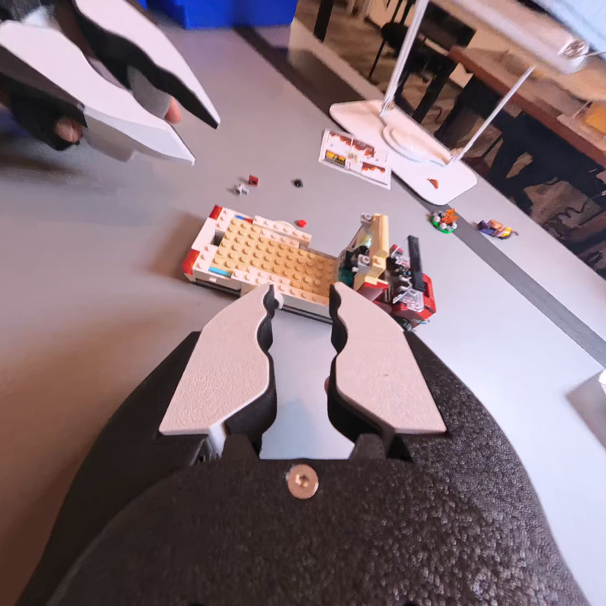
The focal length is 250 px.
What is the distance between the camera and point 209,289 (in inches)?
7.33

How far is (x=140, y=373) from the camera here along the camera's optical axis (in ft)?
0.484

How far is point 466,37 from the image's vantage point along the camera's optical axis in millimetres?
1368

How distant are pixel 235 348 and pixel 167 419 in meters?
0.028

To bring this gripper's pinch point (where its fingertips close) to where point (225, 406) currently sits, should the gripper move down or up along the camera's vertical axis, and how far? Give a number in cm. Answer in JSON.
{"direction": "down", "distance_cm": 3.6}

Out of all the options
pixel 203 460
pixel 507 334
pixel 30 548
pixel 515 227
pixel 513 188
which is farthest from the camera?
pixel 513 188

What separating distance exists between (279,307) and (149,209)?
0.134m

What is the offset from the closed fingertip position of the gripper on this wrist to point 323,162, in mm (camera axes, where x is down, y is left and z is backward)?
(-163, -25, -166)

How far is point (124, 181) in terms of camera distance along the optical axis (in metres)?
0.210

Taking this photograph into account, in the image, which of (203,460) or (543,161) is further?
(543,161)

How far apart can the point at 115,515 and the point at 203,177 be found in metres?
0.256

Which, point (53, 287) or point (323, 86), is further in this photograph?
point (323, 86)

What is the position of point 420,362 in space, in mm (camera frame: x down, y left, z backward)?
(19, -37, -81)

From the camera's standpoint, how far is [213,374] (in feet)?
0.253

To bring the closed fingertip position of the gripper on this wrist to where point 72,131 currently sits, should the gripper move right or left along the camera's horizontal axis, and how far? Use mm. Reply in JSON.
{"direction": "left", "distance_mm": 133}

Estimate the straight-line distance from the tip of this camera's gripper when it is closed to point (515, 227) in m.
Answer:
0.404

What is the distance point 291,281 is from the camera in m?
0.188

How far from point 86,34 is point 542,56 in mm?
364

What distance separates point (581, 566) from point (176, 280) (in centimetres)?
33.0

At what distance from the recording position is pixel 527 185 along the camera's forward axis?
162.4 centimetres

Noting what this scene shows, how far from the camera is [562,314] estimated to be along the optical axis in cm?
30.2

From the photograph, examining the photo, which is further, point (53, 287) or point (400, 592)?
point (53, 287)

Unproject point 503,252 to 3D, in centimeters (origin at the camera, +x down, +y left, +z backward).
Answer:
(-6.6, -26.2, -33.2)

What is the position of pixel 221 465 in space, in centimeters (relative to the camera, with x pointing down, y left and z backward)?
(3.3, 1.7, -5.2)

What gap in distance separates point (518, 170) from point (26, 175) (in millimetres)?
2331

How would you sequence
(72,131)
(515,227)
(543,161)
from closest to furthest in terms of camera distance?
(72,131), (515,227), (543,161)

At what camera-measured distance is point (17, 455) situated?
11.7cm
